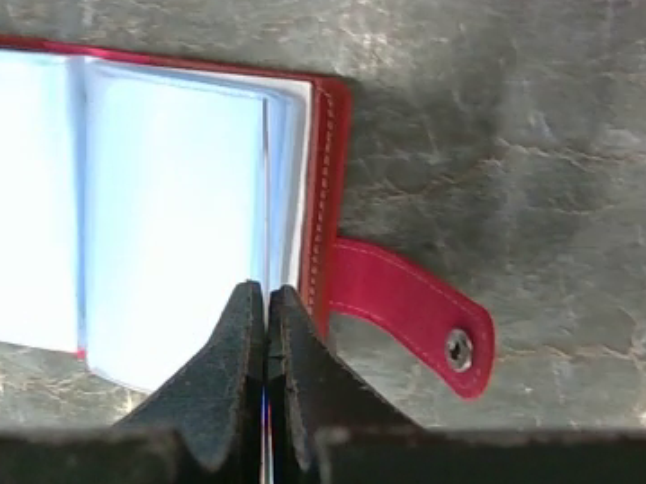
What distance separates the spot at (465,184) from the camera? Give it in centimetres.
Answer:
around 17.5 centimetres
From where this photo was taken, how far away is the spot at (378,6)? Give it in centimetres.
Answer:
around 17.0 centimetres
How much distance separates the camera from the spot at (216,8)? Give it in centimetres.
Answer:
around 18.5 centimetres
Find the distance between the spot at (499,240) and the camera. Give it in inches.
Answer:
around 6.9 inches
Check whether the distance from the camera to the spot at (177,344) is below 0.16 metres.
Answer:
no
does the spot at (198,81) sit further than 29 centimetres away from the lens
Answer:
no
